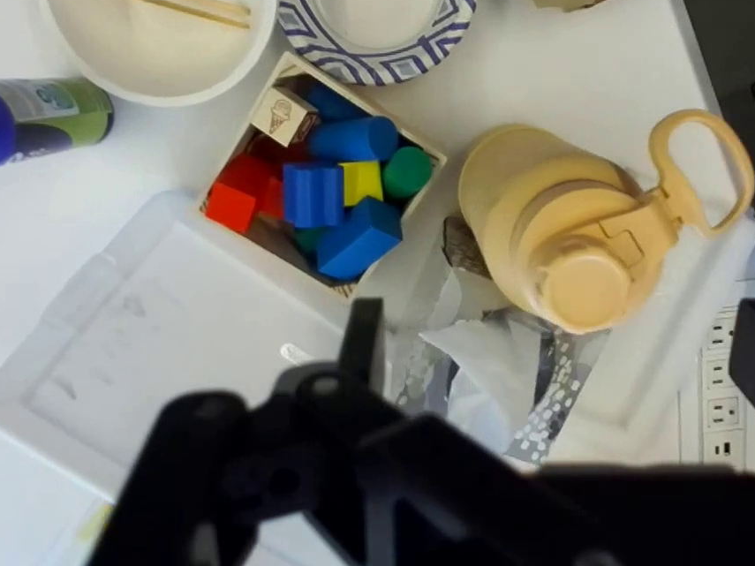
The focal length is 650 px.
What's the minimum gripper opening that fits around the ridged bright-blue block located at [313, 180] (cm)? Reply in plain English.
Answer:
Best guess: 4.2 cm.
